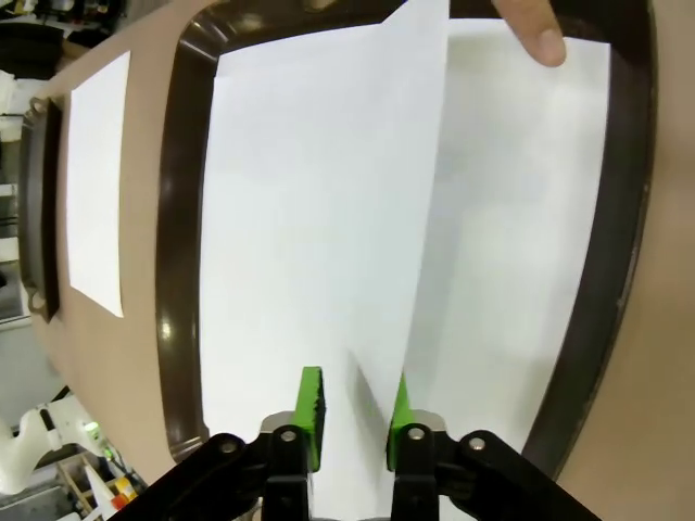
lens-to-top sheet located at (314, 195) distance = 21.4 cm
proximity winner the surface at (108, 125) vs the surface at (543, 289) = the surface at (543, 289)
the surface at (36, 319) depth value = 73.3 cm
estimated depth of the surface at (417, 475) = 8.8 cm
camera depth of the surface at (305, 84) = 20.7 cm
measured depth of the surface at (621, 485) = 14.0 cm
